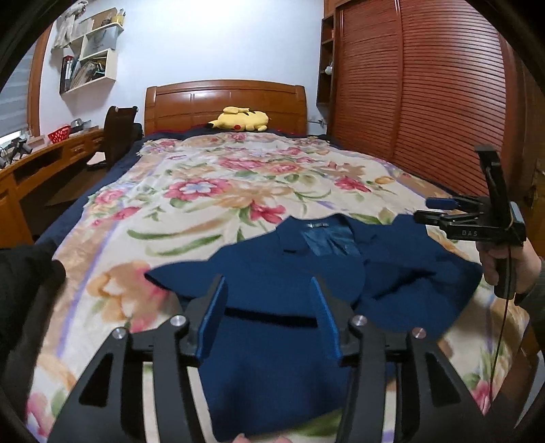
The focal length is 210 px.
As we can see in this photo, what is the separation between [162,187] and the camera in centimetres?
61.8

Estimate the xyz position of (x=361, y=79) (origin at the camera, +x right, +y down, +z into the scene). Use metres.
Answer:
(0.656, -1.062, 1.139)

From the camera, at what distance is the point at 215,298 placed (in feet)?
0.31

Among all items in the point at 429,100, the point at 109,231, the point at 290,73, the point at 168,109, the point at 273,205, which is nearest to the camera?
the point at 109,231

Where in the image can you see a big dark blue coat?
(273, 273)

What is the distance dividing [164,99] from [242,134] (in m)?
0.82

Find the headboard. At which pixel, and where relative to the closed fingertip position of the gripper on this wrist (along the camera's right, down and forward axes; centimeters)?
(225, 102), offset (-39.4, -110.0, 142.0)

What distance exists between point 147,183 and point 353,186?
747mm

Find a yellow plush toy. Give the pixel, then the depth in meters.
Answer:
[240,119], 1.461 meters

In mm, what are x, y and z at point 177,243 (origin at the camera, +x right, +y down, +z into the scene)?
(-177, 33, 371)

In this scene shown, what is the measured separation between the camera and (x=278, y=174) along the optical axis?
0.77 metres

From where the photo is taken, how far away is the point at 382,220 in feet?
1.63

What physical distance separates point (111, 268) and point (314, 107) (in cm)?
219.0

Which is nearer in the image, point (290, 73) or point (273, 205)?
point (273, 205)

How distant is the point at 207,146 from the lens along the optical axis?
1.24 metres

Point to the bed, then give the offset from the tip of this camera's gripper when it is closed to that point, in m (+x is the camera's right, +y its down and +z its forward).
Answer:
(204, 191), offset (-0.197, -0.139, 0.467)

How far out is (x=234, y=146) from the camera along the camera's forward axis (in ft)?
4.22

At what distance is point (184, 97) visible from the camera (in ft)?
4.71

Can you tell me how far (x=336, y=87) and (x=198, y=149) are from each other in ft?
4.05

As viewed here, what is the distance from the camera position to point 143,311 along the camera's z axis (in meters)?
0.23

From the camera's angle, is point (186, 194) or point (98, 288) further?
point (186, 194)
